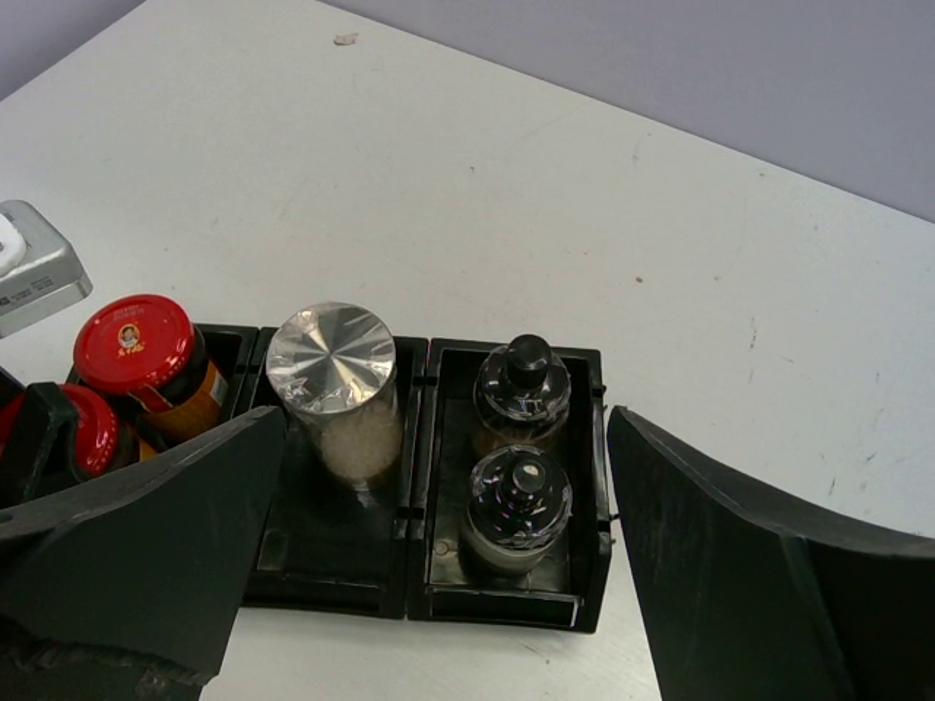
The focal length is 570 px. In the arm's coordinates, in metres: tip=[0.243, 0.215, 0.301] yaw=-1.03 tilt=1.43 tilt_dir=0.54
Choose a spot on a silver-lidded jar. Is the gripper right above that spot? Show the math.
Silver-lidded jar: pixel (339, 351)
Spot straight below the gripper: (455, 586)
Gap right in the picture ≈ -0.062 m
Gap up in the picture ≈ 0.100 m
Picture right, in the arm's axes = (cos(yaw), sin(yaw)) = (cos(-1.03), sin(-1.03)) = (0.515, -0.857)
Picture up, in the arm's axes = (-sin(yaw), cos(yaw)) = (0.857, 0.515)
Move = gap right × picture right + gap up × picture up = -0.062 × (0.515, -0.857) + 0.100 × (0.857, 0.515) = (0.054, 0.105) m
Goal = tip + move = (0.243, 0.215) + (0.054, 0.105) = (0.297, 0.320) m
Distance to move = √(0.054² + 0.105²) = 0.118 m
Lined up (within 0.02 m)? 0.118 ≥ 0.02, so no
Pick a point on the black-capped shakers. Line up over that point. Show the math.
Black-capped shakers: pixel (523, 377)
Spot straight below the gripper: (455, 586)
Gap right in the picture ≈ 0.039 m
Gap up in the picture ≈ 0.099 m
Picture right, in the arm's axes = (cos(yaw), sin(yaw)) = (cos(-1.03), sin(-1.03)) = (0.515, -0.857)
Picture up, in the arm's axes = (-sin(yaw), cos(yaw)) = (0.857, 0.515)
Move = gap right × picture right + gap up × picture up = 0.039 × (0.515, -0.857) + 0.099 × (0.857, 0.515) = (0.105, 0.018) m
Goal = tip + move = (0.243, 0.215) + (0.105, 0.018) = (0.348, 0.233) m
Distance to move = √(0.105² + 0.018²) = 0.107 m
Already lined up (within 0.02 m)? 0.107 ≥ 0.02, so no
